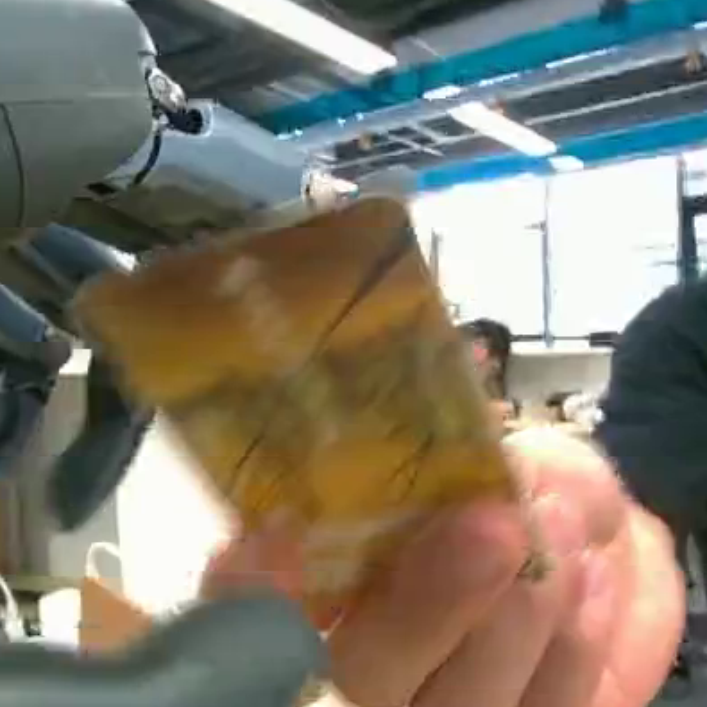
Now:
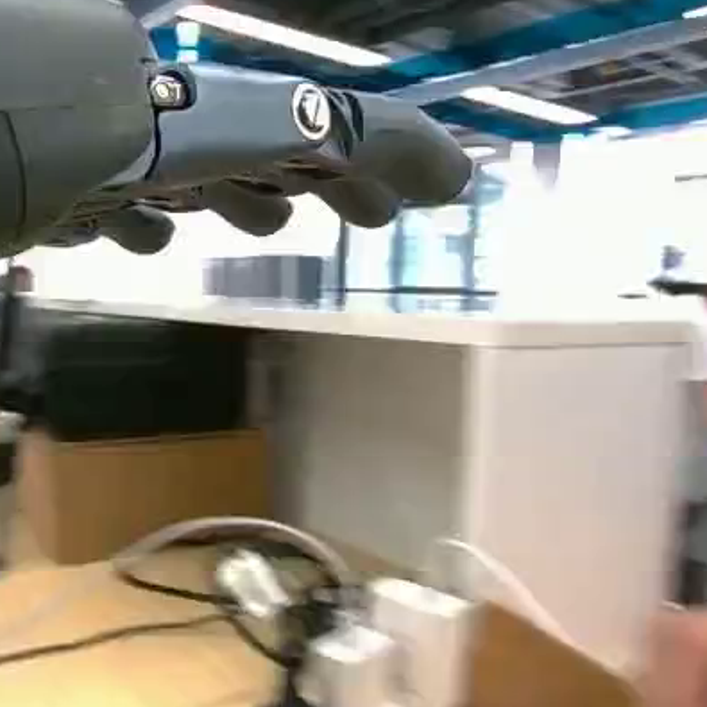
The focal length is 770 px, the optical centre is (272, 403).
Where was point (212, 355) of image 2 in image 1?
out of view
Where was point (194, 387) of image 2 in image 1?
out of view
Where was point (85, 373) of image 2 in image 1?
out of view
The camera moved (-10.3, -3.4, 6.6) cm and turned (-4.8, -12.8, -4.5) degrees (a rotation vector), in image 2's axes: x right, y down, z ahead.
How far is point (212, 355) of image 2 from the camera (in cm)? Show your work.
In image 1: out of view, so can't triangulate
Depth by eye ~ 76.3 cm
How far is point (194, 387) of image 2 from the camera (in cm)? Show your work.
In image 1: out of view, so can't triangulate
Depth by eye ~ 76.0 cm
